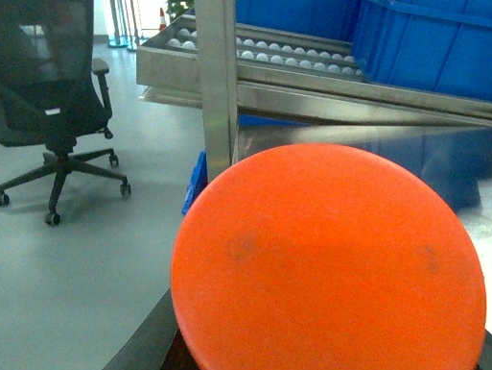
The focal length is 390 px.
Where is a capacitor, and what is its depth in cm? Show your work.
Pixel: (328, 277)
Opposite edges: (171, 275), (482, 275)
Size in the image = 482 - 171 = 311 px
Real size ~ 5.2 cm
Depth = focal length * real size / size in the image = 390 * 5.2 / 311 = 6.5 cm
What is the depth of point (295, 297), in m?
0.06
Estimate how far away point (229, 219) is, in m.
0.06
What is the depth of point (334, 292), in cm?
6.1
